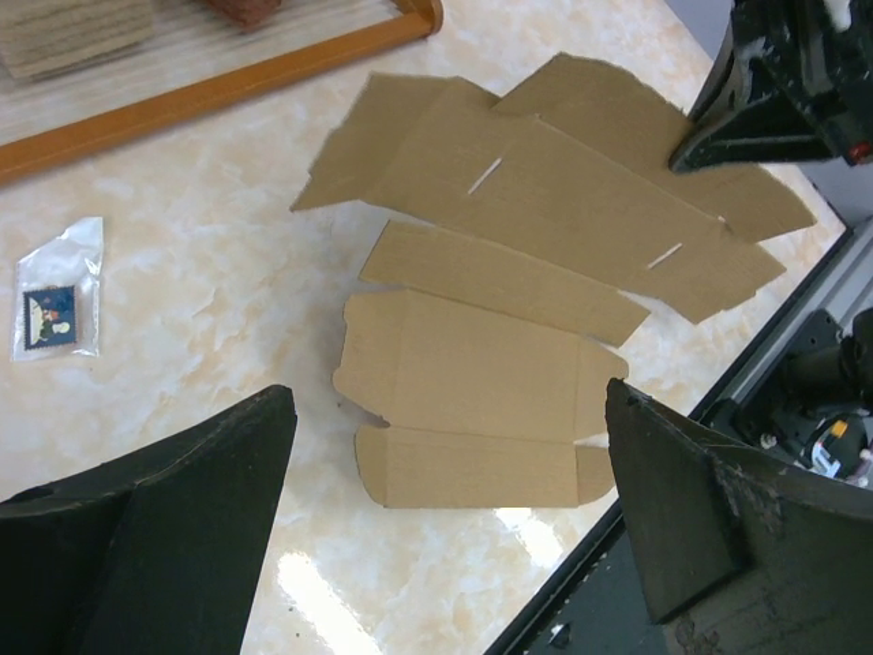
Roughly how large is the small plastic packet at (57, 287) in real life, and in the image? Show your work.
Physical size ≈ 8.2 cm
Edges: (54, 356), (60, 234)
Size in the image = √((60 - 54)² + (356 - 234)²) = 122 px
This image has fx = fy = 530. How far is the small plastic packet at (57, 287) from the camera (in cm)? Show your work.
Depth = focal length · physical size / size in the image = 530 · 8.2 / 122 = 35.6 cm
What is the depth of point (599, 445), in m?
0.442
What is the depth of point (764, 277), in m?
0.425
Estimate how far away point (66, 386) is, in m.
0.326
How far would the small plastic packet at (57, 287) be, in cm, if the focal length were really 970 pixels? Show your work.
Depth = focal length · physical size / size in the image = 970 · 8.2 / 122 = 65.2 cm
